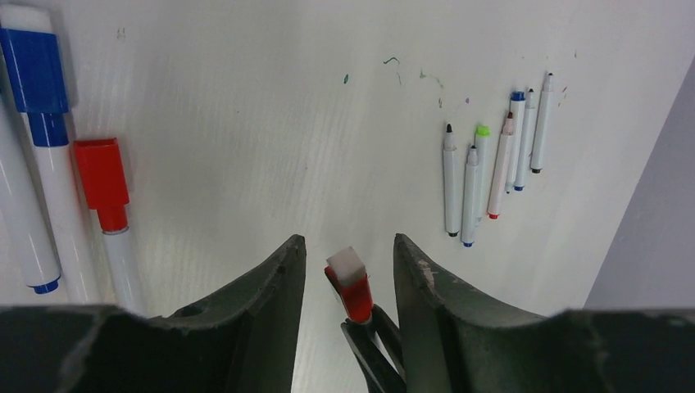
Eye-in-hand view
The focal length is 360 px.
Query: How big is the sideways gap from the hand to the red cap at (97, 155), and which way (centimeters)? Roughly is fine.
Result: Left by 9 cm
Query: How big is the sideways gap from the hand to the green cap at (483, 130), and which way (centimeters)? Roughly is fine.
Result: Right by 10 cm
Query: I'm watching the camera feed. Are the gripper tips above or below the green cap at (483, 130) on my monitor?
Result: Below
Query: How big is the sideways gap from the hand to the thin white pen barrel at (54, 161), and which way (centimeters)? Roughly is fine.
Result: Left by 10 cm
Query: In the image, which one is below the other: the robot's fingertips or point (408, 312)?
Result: Point (408, 312)
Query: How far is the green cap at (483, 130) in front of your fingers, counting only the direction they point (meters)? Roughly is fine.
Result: 0.11 m
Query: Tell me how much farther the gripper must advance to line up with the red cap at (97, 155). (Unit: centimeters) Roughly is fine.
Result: 1 cm
